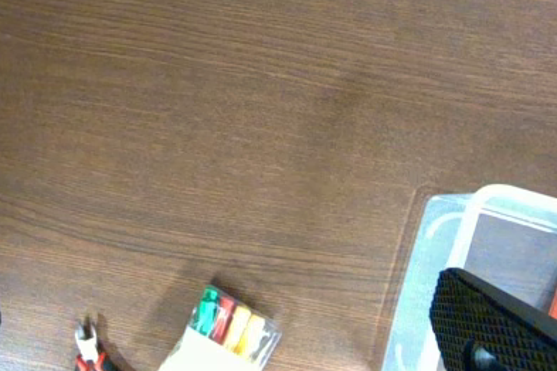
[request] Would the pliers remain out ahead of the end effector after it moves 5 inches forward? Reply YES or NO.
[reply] YES
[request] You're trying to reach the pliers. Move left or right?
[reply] left
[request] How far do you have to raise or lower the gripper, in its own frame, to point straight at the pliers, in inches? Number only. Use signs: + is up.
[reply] -10.2
